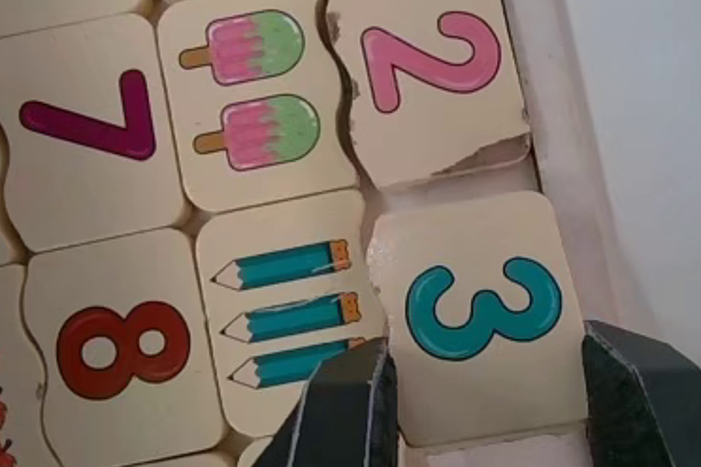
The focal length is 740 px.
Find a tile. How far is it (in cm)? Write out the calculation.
Pixel: (423, 48)
Endpoints: (352, 84), (511, 52)
Size in pixels = sqrt((511 - 352)**2 + (84 - 52)**2) = 162 px
Actual size ~ 2.6 cm
Distance from the camera = focal length * actual size / size in pixels = 740 * 2.6 / 162 = 11.9 cm
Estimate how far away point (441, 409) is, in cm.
9.7
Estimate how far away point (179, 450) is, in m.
0.115
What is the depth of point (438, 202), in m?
0.115
